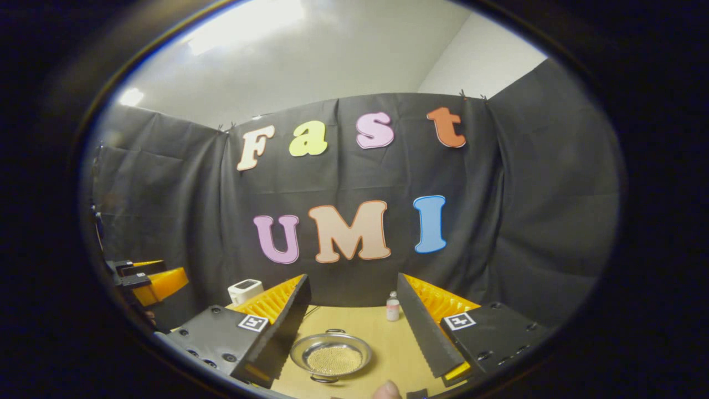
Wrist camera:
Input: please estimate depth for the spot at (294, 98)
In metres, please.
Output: 1.579 m
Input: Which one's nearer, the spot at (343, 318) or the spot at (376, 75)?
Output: The spot at (343, 318)
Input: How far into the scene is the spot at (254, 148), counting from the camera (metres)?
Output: 0.918 m
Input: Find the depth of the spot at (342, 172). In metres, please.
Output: 0.855 m
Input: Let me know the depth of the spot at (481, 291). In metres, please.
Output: 0.697 m
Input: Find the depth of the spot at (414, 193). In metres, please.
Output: 0.800 m
